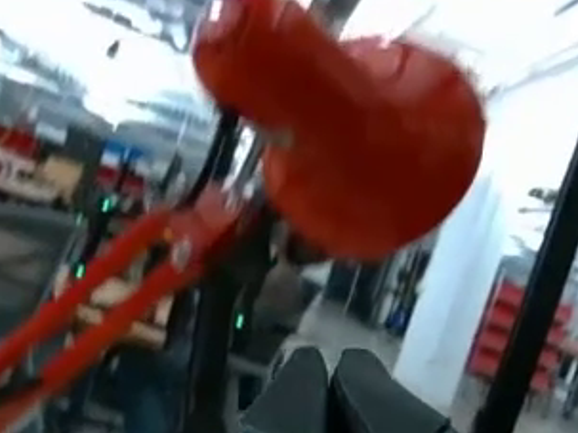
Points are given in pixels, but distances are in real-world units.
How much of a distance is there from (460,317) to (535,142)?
4.907 ft

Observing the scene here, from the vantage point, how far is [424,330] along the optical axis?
495.4 cm

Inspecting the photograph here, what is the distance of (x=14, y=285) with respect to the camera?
164.6cm

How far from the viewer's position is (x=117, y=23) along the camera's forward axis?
532.1cm

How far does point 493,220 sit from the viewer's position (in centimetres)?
494.2

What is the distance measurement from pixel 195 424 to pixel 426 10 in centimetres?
371.0

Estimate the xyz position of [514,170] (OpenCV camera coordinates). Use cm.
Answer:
(176.9, -35.1, 496.1)

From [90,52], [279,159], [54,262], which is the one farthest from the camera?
[90,52]

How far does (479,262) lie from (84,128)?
11.347 feet

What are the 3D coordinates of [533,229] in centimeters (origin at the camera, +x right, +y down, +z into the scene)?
(192.0, 11.3, 492.4)

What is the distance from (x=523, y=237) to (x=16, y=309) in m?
4.174

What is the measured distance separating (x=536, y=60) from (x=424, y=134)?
4513mm

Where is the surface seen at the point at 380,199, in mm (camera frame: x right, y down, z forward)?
(44, -8, 300)

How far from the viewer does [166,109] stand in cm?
531.9

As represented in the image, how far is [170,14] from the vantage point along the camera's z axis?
5.293 meters

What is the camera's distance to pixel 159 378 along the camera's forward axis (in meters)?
2.352

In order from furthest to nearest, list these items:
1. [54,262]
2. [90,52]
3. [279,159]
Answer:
1. [90,52]
2. [54,262]
3. [279,159]

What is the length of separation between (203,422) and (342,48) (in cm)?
57.5

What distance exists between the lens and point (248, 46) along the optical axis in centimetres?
26.1

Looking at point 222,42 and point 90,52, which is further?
point 90,52

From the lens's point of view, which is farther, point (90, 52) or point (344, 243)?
point (90, 52)

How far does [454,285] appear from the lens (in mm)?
4929

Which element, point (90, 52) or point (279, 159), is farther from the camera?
point (90, 52)
